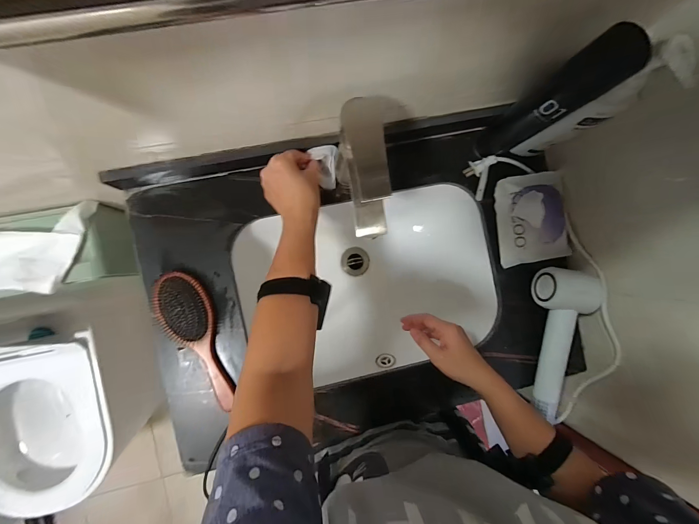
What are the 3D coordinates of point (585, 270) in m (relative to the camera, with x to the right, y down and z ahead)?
(0.386, 0.014, 0.500)

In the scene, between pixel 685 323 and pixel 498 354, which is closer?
pixel 685 323

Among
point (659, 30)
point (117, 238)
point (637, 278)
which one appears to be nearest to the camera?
point (659, 30)

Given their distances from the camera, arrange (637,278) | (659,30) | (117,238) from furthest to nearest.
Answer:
(117,238) > (637,278) > (659,30)

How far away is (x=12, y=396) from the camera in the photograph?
0.903 m

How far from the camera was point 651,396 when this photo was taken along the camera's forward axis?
1.493 feet

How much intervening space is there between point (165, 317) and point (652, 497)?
1.988 ft

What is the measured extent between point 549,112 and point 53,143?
0.784 metres

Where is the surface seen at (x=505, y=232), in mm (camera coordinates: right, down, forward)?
(260, -49, 509)

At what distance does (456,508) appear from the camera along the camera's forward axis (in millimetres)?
293

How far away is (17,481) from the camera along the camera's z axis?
2.933ft

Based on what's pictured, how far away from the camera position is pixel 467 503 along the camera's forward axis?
0.301 m

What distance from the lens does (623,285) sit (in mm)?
465

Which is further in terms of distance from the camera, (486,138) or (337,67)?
(486,138)

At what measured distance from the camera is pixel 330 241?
0.662m

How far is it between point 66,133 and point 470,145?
2.363ft

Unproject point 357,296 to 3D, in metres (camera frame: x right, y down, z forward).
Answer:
(0.016, 0.075, 0.664)

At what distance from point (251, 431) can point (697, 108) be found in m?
0.606

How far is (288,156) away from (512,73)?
13.72 inches

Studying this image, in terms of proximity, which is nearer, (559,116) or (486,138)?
(559,116)

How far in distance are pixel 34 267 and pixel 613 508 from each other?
845 millimetres

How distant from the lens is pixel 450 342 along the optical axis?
17.50 inches

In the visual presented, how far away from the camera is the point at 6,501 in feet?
2.611
